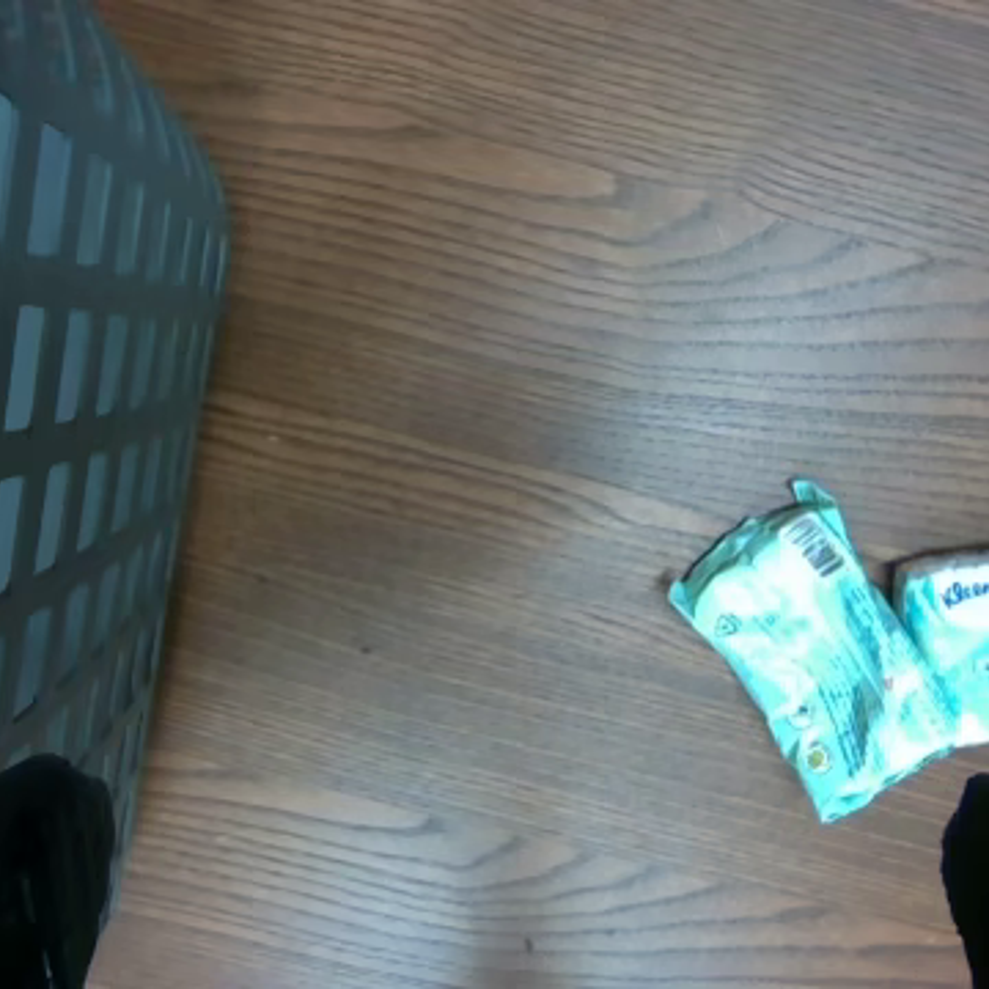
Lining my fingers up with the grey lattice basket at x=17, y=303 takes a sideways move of 0.098m left.
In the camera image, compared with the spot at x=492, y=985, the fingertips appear higher.
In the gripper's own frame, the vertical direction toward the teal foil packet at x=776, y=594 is down.
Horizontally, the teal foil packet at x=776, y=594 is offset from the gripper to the right.
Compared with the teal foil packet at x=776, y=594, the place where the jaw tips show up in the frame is lower.
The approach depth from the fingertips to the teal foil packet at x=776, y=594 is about 0.233m.
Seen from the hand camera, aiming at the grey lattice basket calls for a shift up.
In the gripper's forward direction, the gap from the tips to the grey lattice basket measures 0.101m.
